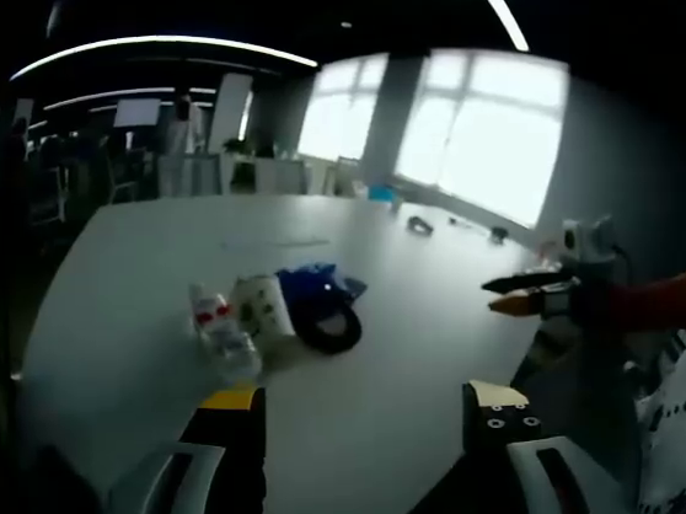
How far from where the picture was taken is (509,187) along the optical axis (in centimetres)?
199.9

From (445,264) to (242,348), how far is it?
671mm

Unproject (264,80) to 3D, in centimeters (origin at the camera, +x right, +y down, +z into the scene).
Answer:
(-184.7, -409.7, 484.2)

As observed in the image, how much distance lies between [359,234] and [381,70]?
10.634 ft

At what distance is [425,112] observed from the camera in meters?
2.55

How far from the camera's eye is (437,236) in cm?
110.2

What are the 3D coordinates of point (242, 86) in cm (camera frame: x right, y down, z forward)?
(-216.6, -364.9, 440.3)

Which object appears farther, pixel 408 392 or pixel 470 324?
pixel 470 324

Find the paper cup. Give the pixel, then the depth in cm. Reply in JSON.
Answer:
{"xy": [262, 305], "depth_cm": 29.1}

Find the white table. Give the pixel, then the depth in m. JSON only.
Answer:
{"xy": [137, 283], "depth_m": 0.363}

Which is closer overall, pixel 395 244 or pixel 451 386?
pixel 451 386

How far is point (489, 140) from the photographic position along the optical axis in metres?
2.07

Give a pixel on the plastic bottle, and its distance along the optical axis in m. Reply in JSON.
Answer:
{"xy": [216, 332], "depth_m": 0.263}

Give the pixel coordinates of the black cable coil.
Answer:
(331, 326)

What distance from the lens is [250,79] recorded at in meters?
4.41

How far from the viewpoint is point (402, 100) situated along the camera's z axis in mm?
2746

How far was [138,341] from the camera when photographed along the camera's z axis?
0.26 meters

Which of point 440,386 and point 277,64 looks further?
point 277,64

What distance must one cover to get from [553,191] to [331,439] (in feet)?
8.08

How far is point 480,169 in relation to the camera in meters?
2.20

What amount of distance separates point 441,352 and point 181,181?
1.50 meters
